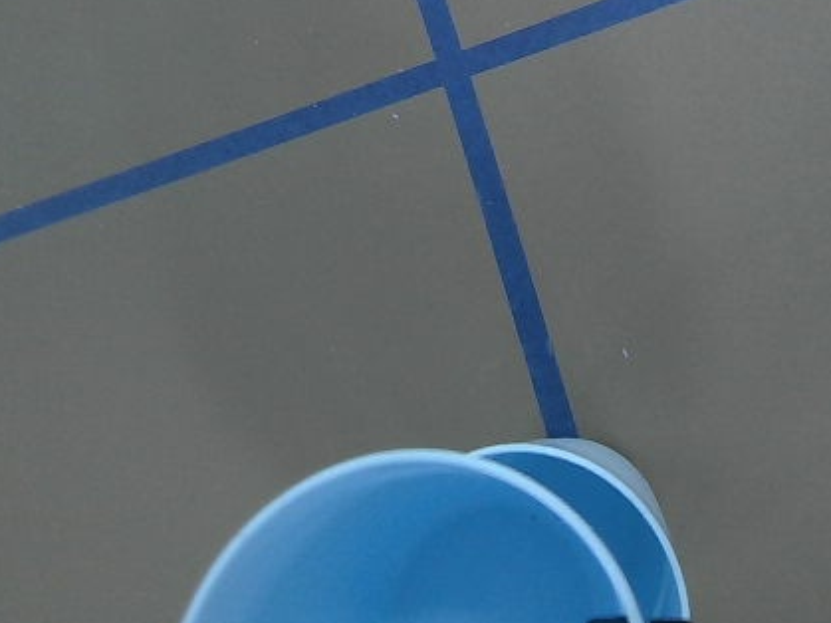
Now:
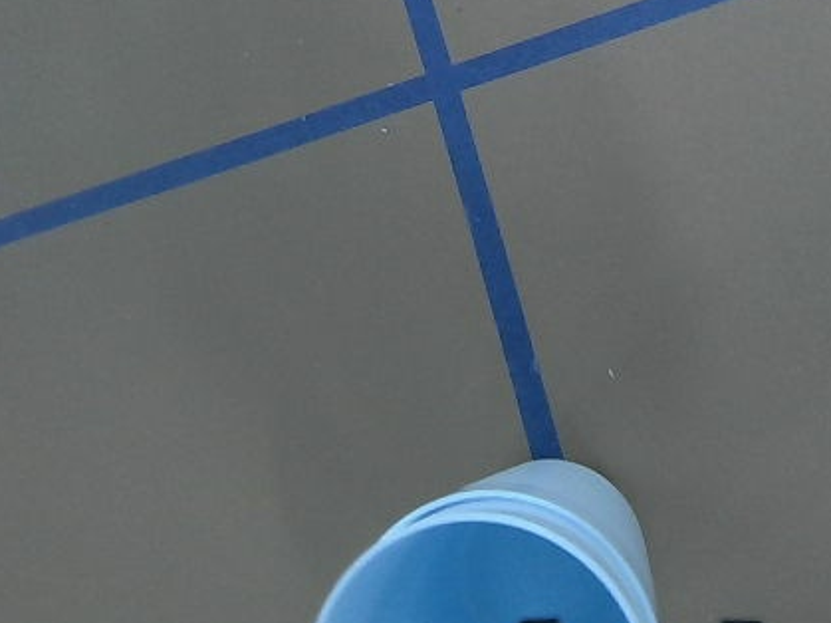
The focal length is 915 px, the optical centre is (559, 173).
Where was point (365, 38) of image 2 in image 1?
[376, 24]
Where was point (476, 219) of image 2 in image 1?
[489, 202]
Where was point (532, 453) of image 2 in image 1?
[548, 432]
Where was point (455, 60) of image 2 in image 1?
[465, 45]
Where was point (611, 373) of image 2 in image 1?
[626, 353]
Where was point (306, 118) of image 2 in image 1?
[318, 104]
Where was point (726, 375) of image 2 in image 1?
[740, 354]
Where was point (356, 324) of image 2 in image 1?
[371, 308]
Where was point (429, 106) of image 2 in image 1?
[440, 91]
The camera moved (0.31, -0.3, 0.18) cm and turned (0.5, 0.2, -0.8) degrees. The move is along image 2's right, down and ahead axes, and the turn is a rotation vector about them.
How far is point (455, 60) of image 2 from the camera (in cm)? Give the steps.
Same point in image 1: (465, 45)
Lens distortion: small
Corrected for the turn = (465, 45) rotated by (-0.5, -0.2, 0.8) degrees = (464, 52)
Disparity in x = 464 - 455 = 9 px, too small to triangulate
Depth: about 32.1 cm
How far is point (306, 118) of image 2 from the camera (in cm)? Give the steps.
Same point in image 1: (318, 104)
Lens distortion: small
Corrected for the turn = (318, 104) rotated by (-0.5, -0.2, 0.8) degrees = (316, 109)
Disparity in x = 316 - 306 = 10 px
Pixels from centre = 316 - 559 = -243 px
Depth = (focal length * move right - pixels from centre * move ahead) / disparity = (915 * 0.31 - (-243) * 0.18) / 10 = (283.65 - (-43.74)) / 10 = 327.39 / 10 = 32.7 cm
